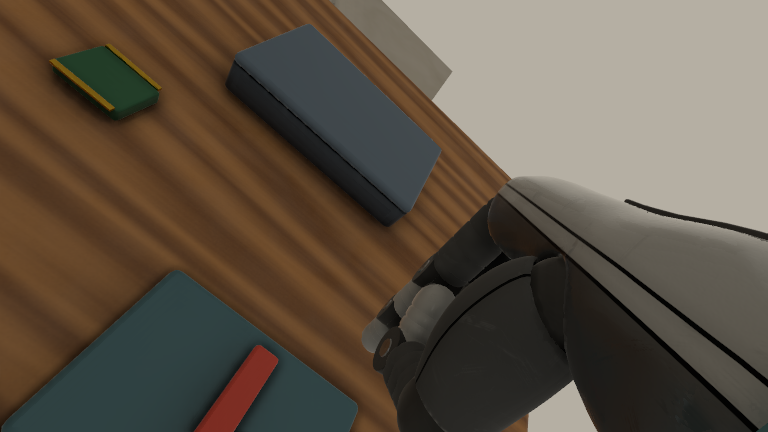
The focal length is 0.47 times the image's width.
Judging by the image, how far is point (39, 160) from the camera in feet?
0.862

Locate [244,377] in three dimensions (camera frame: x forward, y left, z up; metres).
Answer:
(0.248, 0.093, -0.107)

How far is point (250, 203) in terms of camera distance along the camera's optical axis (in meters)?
0.346

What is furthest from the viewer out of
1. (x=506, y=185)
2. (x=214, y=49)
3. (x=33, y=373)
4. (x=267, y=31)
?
(x=267, y=31)

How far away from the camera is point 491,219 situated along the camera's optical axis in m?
0.120

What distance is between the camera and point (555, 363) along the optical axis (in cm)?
7.6

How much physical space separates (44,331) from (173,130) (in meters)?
0.187

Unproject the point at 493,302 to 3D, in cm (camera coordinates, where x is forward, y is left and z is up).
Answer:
(8.2, -2.4, -1.9)

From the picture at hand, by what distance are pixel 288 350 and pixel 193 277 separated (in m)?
0.093

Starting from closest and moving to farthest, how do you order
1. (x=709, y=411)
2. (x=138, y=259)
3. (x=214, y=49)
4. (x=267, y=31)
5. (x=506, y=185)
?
(x=709, y=411) < (x=506, y=185) < (x=138, y=259) < (x=214, y=49) < (x=267, y=31)

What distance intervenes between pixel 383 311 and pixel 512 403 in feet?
0.268

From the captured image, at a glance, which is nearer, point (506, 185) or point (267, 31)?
point (506, 185)

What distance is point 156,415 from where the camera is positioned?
0.222 meters

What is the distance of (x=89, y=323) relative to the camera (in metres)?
0.235

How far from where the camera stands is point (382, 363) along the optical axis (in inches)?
5.05

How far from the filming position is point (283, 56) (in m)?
0.407

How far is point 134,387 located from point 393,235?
280mm

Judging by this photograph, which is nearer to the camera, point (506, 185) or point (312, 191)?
point (506, 185)

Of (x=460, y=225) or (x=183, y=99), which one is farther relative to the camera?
(x=460, y=225)

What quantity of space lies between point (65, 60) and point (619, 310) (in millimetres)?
398

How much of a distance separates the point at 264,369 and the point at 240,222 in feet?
0.432

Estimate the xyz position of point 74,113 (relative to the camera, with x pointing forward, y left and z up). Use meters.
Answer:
(0.293, 0.243, 0.080)

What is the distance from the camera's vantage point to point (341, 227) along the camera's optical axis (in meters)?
0.397
